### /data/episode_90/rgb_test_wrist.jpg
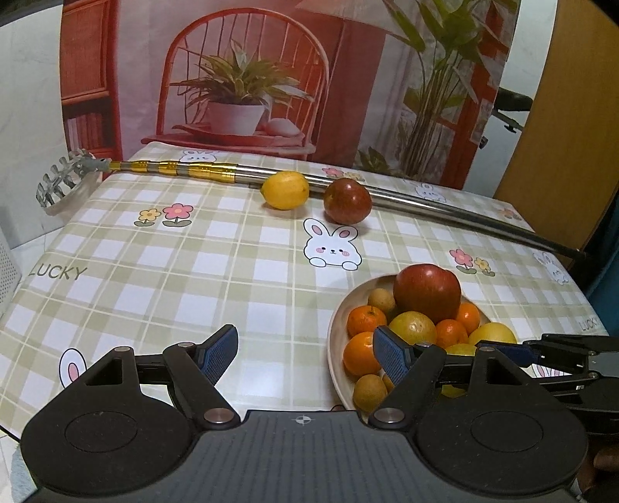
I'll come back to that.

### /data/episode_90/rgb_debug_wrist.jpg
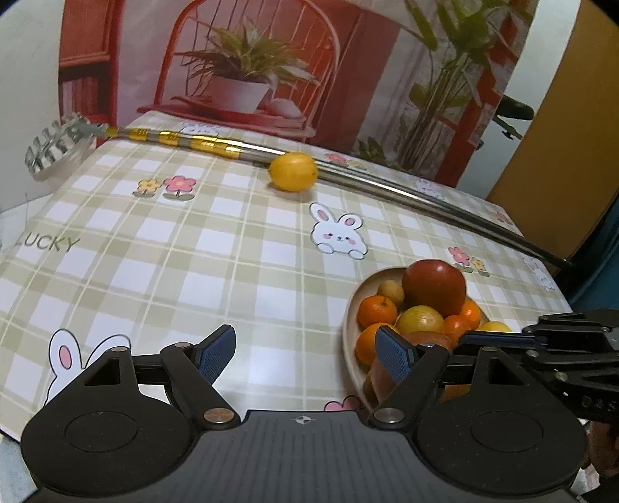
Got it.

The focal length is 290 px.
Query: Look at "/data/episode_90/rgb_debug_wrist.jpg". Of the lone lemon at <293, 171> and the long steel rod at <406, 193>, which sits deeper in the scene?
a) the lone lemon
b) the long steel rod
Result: b) the long steel rod
